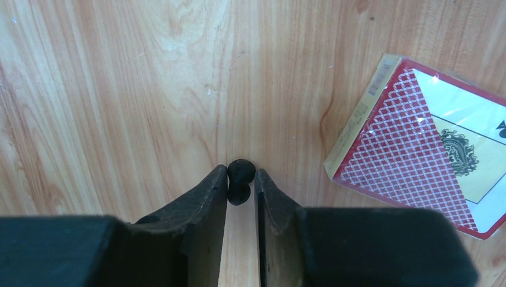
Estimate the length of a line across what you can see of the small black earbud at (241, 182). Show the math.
True size ≈ 2.8 cm
Edges: (241, 159), (241, 204)
Size in pixels = 204 - 159 = 45 px
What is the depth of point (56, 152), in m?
0.16
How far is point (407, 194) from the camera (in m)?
0.13
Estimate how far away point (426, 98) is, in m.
0.11
